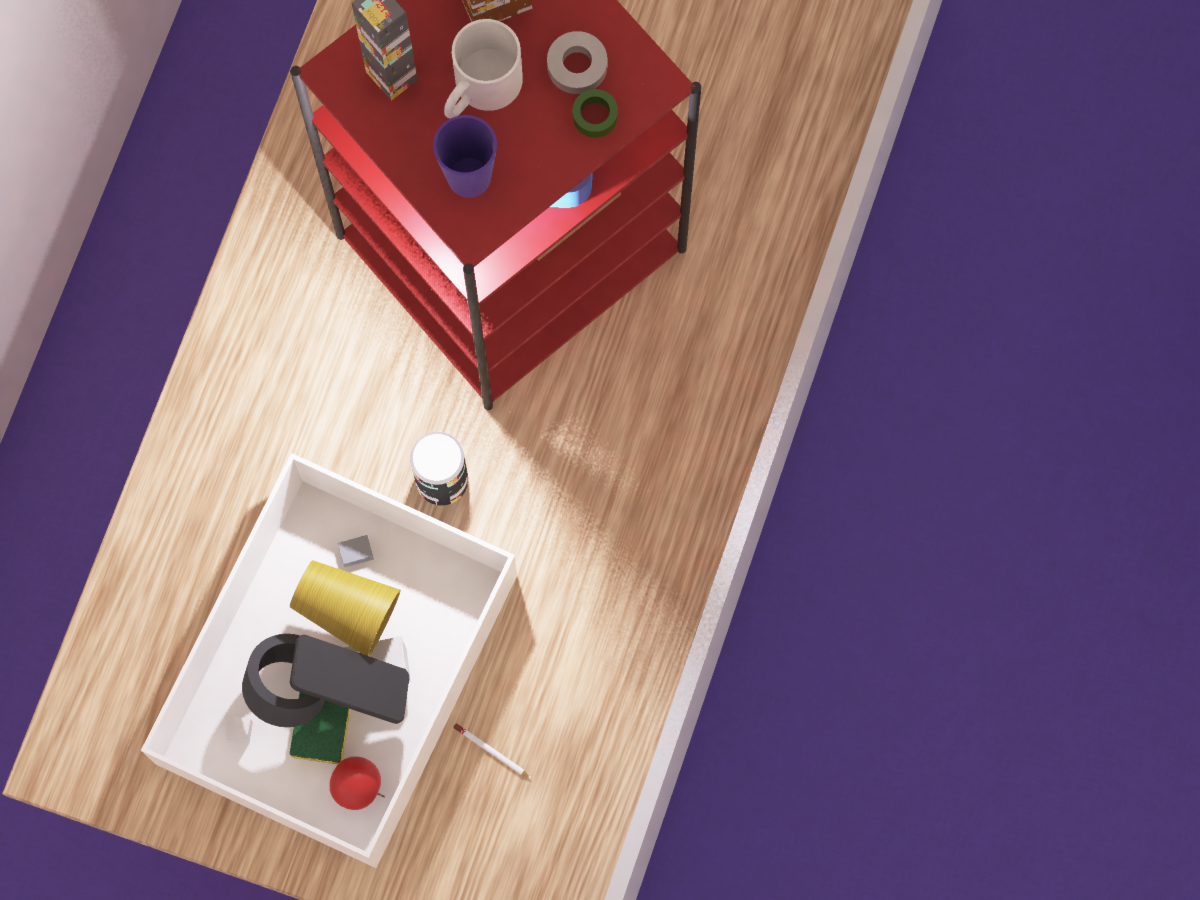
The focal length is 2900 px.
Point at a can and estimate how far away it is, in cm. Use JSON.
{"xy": [439, 468], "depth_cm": 351.5}
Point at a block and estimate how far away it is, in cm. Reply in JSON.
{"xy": [355, 551], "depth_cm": 359.1}
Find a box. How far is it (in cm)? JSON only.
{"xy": [385, 44], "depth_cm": 300.8}
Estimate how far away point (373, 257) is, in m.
3.70
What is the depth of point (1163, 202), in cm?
437.9
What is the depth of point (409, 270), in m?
3.55
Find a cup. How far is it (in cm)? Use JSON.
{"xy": [466, 154], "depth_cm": 312.6}
